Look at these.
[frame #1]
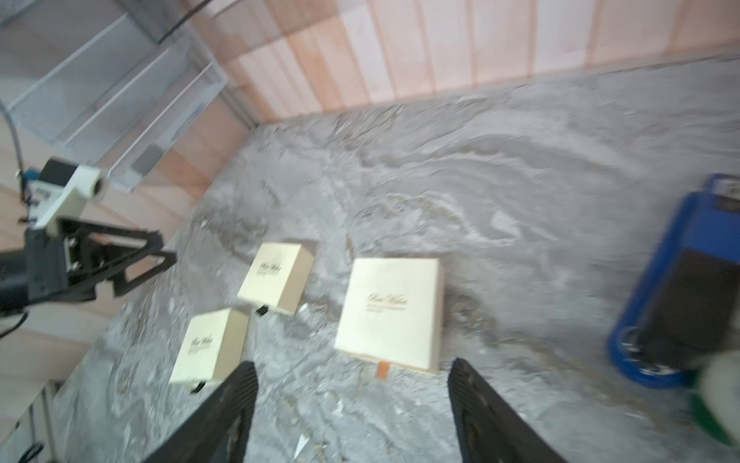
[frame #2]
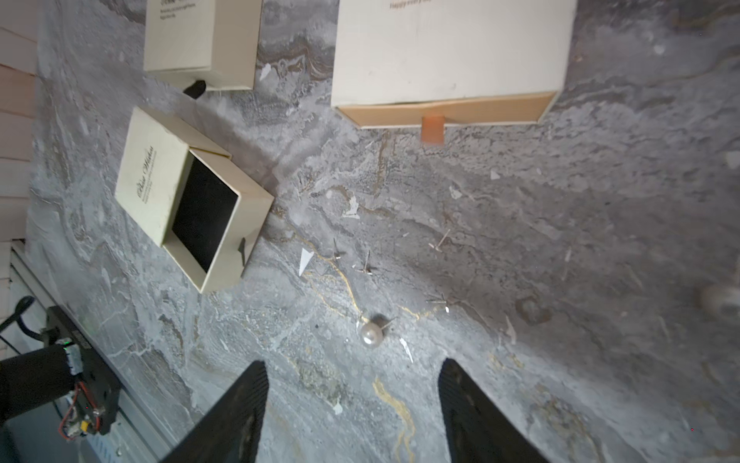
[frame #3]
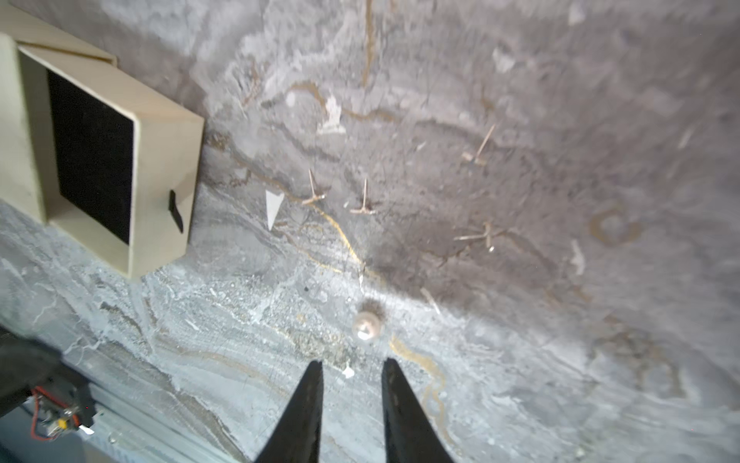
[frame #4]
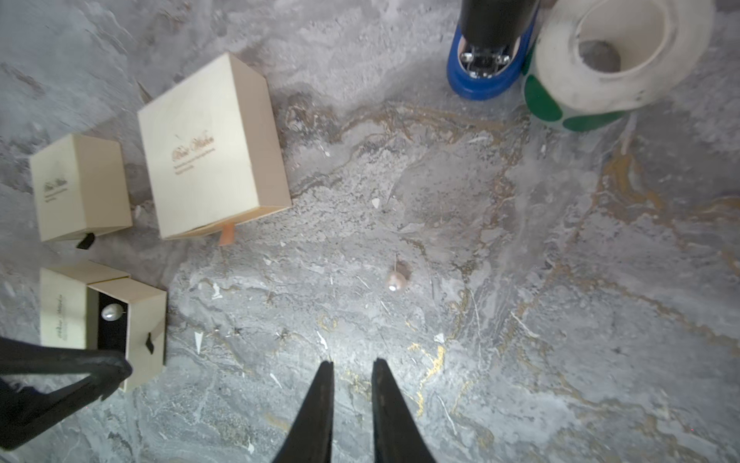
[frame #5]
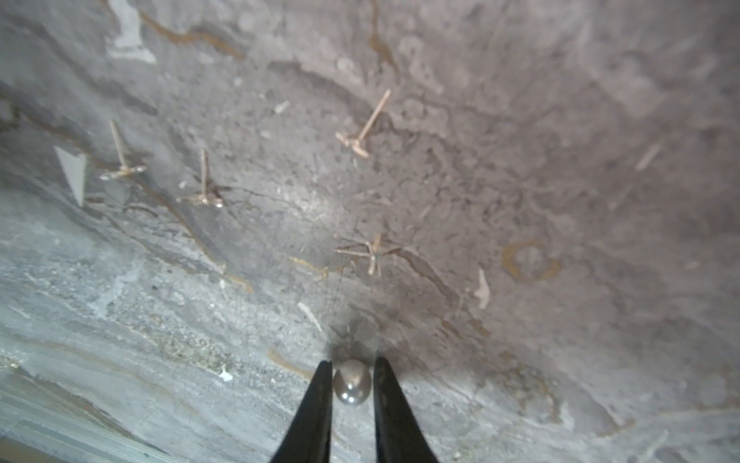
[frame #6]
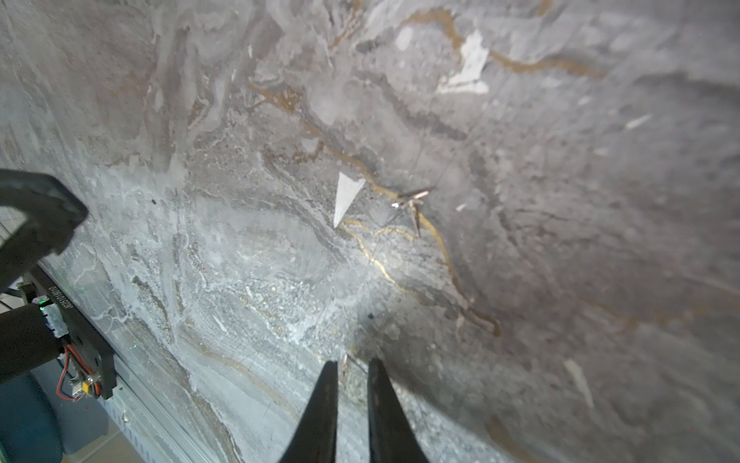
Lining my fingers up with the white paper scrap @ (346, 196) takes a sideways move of 4 millimeters left.
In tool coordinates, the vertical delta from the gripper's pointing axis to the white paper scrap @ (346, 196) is 56 millimeters up.
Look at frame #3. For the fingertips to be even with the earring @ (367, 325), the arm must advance 33 millimeters.
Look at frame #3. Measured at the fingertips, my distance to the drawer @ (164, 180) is 111 millimeters.
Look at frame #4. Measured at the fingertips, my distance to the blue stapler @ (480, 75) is 148 millimeters.
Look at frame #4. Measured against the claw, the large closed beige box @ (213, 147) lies left.
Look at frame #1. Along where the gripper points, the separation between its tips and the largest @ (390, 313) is 123 millimeters.
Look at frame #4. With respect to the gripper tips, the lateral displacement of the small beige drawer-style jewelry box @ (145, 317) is 184 millimeters left.
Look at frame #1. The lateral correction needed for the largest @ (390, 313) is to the right.
